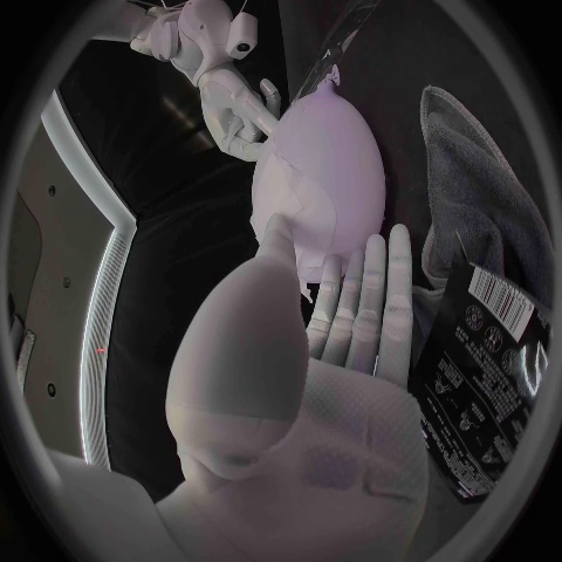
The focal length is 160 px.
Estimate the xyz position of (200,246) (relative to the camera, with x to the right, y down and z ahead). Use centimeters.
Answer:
(-49.0, -17.2, 85.7)

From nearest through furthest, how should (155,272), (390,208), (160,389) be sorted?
1. (390,208)
2. (160,389)
3. (155,272)

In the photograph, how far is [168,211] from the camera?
1.052 meters

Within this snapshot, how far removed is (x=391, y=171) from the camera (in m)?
0.131

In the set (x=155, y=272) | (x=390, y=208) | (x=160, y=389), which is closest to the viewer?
(x=390, y=208)

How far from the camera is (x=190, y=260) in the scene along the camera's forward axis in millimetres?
837

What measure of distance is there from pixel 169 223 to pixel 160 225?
10.1 cm

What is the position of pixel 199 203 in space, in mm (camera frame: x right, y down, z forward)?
(-603, -457, 994)

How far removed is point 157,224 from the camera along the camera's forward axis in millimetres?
1029

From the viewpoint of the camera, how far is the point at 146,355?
68.3 cm

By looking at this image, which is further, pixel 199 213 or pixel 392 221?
pixel 199 213

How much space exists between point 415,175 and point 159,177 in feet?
4.993

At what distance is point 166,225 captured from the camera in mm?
995

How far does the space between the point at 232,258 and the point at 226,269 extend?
0.192ft

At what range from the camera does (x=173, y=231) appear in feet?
3.128

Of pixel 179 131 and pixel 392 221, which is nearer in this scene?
pixel 392 221

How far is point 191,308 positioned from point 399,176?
0.874 metres

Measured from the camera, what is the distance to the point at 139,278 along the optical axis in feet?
2.872

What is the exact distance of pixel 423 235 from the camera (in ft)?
0.357

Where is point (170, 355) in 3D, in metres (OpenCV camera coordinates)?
(-0.585, 0.299, 0.668)

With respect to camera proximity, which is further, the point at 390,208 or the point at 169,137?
the point at 169,137

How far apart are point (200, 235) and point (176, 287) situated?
0.289 meters

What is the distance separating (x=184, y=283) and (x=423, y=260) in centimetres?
96.3
